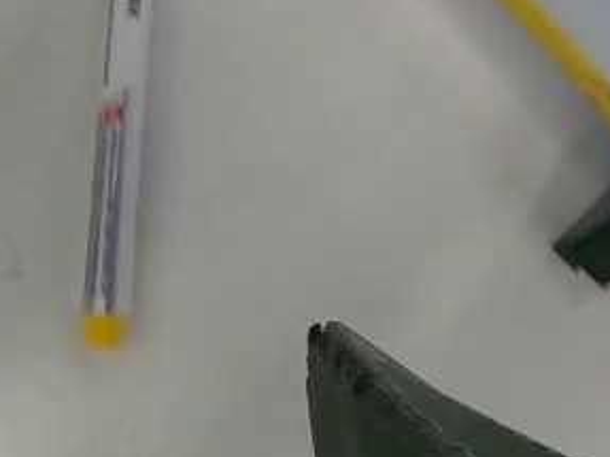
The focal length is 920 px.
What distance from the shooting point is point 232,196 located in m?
0.218

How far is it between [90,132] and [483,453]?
0.140m

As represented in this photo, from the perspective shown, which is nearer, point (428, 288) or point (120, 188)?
point (120, 188)

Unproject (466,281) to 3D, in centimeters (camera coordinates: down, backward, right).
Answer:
(1.3, -23.2, 3.7)

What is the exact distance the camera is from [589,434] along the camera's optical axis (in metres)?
0.238

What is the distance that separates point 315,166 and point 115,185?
0.048 metres

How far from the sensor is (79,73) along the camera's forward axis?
211 mm

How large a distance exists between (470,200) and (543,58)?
0.041 metres

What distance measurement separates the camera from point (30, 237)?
20.5cm

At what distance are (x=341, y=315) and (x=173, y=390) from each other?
4.4 cm

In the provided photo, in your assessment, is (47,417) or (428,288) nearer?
(47,417)

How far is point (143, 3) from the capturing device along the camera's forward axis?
0.212 metres

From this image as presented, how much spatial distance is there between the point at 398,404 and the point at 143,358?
4.42 inches

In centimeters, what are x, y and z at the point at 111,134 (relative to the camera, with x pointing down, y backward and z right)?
(-2.2, -20.8, -4.5)

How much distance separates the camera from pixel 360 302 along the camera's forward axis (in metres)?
0.225

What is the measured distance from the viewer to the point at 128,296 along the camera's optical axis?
207mm

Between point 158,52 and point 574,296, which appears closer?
point 158,52

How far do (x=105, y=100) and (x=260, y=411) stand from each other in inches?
3.18

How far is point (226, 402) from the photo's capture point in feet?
0.702

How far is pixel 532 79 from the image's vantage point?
0.241 meters

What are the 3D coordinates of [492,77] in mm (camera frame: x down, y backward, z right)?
(-37, -238, 44)
